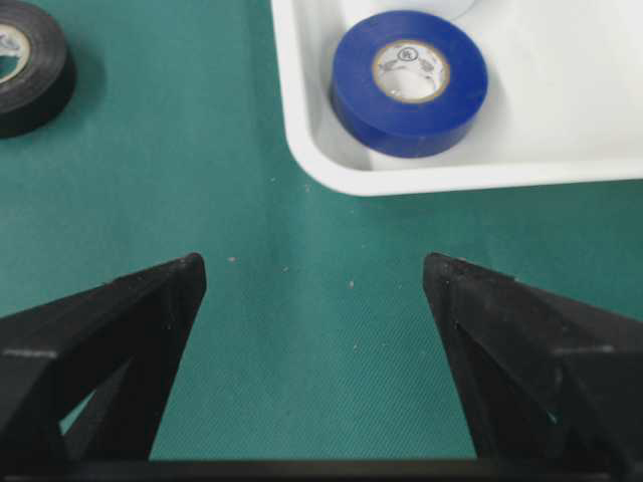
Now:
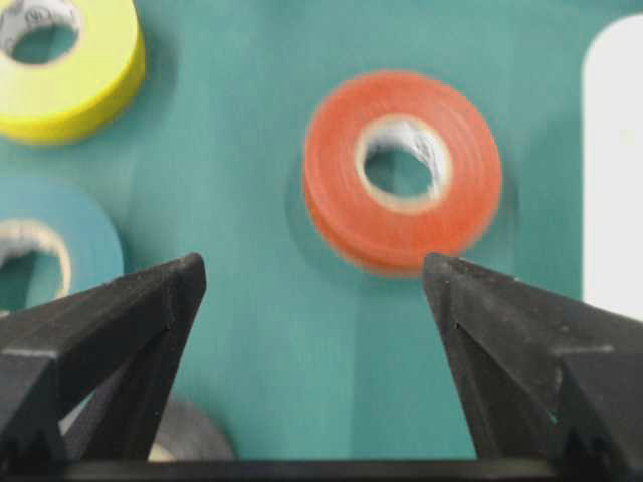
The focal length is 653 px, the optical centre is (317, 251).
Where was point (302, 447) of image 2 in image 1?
[111, 38]
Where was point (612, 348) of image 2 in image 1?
on the gripper
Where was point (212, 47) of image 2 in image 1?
out of view
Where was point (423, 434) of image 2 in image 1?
[193, 19]
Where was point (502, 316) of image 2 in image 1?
on the gripper
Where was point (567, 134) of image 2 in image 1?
out of view
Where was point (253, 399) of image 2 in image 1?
[72, 19]
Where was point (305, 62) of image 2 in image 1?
out of view
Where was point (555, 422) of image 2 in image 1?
on the gripper
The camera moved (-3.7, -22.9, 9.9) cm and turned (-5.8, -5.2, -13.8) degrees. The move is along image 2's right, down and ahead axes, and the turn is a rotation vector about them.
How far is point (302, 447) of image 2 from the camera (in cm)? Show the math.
In image 1: (111, 38)
Lens distortion: small
With the camera's turn undone = (111, 38) rotated by (5.8, 5.2, 13.8) degrees = (232, -70)
Parallax in y = -70 − 447 = -517 px
Pixels from centre = -70 − 251 = -321 px
Depth = (focal length × move down − pixels from centre × move ahead) / parallax = (653 × (-22.9) − (-321) × 9.9) / (-517) = (-14953.7 − (-3177.9)) / (-517) = -11775.8 / (-517) = 22.8 cm
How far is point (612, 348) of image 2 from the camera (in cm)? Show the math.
In image 1: it moves with the camera, so can't triangulate
Depth by eye ≈ 8.7 cm
